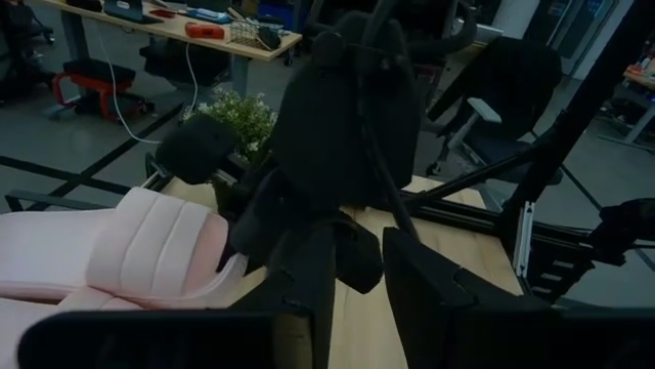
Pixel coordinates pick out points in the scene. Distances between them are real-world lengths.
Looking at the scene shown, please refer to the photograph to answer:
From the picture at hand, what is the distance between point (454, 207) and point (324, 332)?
2.513ft

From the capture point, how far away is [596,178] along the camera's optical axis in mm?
3404

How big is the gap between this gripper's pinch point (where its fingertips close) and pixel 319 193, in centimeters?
4.6

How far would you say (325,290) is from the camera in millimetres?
77

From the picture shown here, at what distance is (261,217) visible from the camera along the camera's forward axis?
195 mm

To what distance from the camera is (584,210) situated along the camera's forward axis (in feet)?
9.424

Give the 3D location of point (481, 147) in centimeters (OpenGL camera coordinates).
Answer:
(93.8, 25.2, -203.8)

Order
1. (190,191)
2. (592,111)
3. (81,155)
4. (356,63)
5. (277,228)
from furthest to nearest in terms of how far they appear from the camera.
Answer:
(81,155) → (190,191) → (592,111) → (277,228) → (356,63)

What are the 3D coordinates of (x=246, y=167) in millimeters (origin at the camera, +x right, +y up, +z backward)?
(-65, 16, -260)

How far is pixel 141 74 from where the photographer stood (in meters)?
3.086

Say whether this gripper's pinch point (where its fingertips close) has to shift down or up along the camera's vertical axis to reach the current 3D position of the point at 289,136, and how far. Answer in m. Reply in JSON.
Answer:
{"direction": "up", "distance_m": 0.041}

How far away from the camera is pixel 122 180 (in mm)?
2070

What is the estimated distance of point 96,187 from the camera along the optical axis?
1981 millimetres

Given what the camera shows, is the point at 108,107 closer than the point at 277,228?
No

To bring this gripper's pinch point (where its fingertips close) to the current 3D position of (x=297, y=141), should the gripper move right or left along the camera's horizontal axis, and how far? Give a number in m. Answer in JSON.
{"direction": "left", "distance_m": 0.024}

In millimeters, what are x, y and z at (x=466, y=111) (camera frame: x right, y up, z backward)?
(877, 492, -2119)

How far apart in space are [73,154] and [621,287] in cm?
361.1

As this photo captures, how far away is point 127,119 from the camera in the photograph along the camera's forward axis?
2.647 meters

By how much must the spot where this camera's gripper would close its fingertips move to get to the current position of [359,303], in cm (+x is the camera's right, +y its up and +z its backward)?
(3.8, -16.7, -42.2)

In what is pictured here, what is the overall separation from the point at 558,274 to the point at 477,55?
182.4cm

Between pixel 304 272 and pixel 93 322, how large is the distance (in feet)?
0.140

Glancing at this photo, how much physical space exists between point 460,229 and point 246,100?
0.535m

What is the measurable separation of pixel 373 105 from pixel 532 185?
657 millimetres

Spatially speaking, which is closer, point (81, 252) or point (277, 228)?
point (277, 228)

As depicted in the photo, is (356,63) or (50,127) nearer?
(356,63)

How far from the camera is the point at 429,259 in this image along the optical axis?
7.9 centimetres

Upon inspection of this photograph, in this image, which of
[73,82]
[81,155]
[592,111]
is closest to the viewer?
[592,111]
